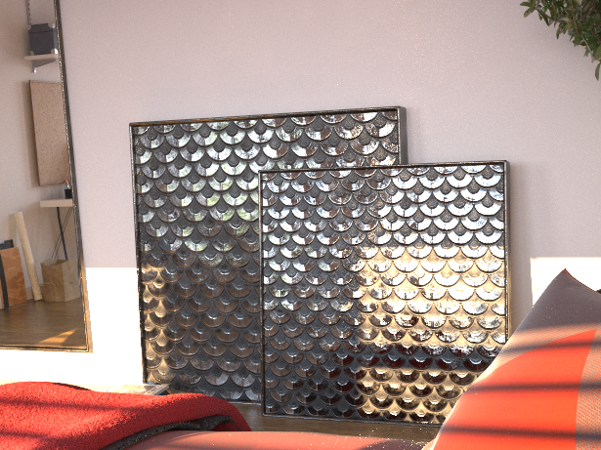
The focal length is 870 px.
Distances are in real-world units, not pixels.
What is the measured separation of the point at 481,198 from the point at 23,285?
7.68ft

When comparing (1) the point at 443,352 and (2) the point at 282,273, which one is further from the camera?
(2) the point at 282,273

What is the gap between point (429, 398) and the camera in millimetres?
3331

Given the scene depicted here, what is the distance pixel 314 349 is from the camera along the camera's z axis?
351 cm

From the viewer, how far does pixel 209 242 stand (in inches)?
149

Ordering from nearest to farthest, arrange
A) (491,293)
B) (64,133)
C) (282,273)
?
(491,293) < (282,273) < (64,133)

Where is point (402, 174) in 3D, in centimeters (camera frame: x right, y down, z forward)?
(40, -20, 337)

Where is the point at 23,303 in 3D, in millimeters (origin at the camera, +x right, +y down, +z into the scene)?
(-1360, 386, 4337)

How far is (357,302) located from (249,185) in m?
0.70

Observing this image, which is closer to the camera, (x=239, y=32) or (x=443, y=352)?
(x=443, y=352)

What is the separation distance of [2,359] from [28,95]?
1.35 meters

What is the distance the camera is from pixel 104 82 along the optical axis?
4.02m

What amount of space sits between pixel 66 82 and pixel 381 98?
5.02ft

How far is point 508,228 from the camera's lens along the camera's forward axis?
3.24 m

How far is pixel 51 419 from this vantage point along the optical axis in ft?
6.28

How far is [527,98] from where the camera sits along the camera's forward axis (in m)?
3.32

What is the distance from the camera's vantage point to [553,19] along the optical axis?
2.76m

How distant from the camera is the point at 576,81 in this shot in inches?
128

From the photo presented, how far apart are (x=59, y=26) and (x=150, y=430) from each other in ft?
8.90

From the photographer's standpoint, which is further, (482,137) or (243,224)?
(243,224)

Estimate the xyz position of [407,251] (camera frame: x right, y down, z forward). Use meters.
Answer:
(0.42, 0.10, 3.37)

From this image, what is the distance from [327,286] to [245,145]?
2.32 ft

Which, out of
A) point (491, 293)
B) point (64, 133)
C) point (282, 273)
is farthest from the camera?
point (64, 133)
